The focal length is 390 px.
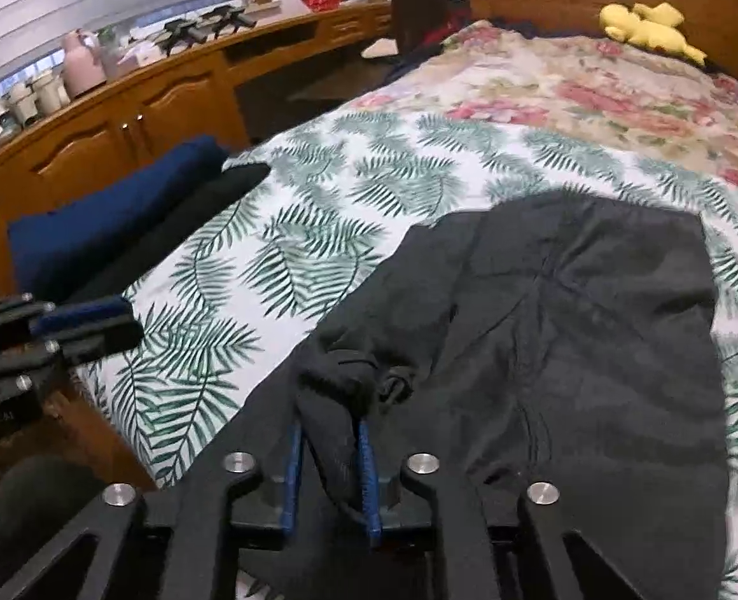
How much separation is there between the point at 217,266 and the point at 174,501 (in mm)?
378

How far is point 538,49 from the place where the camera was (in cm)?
113.5

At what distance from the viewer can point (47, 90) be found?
2.617 feet

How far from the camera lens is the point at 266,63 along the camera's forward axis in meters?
1.216

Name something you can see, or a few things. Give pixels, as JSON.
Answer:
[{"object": "black garment", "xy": [580, 348]}]

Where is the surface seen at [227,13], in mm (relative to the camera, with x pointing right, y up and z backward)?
(-533, 1147, -1181)

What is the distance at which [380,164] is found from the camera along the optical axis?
573mm

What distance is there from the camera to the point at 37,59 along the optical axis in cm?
83.5

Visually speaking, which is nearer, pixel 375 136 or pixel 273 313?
pixel 273 313

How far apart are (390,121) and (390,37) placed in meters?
1.384

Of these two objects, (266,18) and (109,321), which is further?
(266,18)

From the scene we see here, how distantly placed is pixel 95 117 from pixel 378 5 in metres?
1.517

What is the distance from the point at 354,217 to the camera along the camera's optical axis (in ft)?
1.517

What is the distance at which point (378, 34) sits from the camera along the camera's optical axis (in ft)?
5.407

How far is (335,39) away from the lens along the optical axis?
4.764 ft

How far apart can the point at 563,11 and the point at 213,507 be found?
6.485 feet

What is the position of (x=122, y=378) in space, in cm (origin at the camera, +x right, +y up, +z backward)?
(-22.4, -7.5, -30.3)

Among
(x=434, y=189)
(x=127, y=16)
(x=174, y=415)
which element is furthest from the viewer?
(x=127, y=16)
